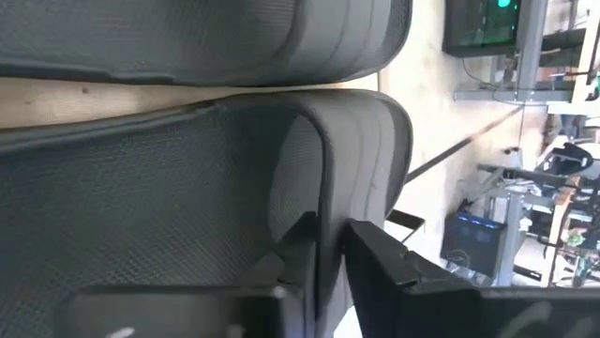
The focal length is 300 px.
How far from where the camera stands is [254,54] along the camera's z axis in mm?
95

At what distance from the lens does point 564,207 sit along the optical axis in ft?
7.98

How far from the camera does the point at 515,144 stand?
13.415 feet

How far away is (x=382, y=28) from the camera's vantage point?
0.12 metres

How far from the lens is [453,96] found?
2479 millimetres

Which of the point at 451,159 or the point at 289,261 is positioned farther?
the point at 451,159

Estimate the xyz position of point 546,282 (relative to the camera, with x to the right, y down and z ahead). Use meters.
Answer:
(2.149, 0.973, 2.613)

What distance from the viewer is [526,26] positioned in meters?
1.91

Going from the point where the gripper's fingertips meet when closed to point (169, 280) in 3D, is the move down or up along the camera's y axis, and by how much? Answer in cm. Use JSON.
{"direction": "down", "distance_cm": 2.1}

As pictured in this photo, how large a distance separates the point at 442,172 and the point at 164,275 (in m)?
2.84

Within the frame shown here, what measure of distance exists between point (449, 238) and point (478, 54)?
66.46 inches

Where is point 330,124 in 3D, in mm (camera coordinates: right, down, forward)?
(9, -13, 87)

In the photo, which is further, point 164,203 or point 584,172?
point 584,172

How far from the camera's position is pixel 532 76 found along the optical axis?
2094 millimetres

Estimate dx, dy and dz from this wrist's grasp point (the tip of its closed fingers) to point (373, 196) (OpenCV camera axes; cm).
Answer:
(1.7, -0.9, 0.6)

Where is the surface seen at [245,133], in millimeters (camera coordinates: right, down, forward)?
(-22, -15, 121)

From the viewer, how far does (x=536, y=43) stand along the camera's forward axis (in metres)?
1.95

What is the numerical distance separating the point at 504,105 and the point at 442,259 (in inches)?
76.72

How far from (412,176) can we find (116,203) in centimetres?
234.8

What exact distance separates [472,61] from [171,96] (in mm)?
2884

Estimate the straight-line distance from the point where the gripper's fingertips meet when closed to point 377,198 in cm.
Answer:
2.3

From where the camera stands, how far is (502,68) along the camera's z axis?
240.4 cm

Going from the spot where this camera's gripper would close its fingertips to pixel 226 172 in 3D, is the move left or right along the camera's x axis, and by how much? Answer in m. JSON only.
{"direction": "left", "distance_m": 0.039}

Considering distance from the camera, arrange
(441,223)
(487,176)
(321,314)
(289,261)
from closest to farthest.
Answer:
1. (289,261)
2. (321,314)
3. (441,223)
4. (487,176)

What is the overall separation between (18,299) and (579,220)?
139.26 inches

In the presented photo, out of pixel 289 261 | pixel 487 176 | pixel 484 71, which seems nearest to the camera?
pixel 289 261

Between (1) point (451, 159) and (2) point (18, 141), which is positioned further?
(1) point (451, 159)
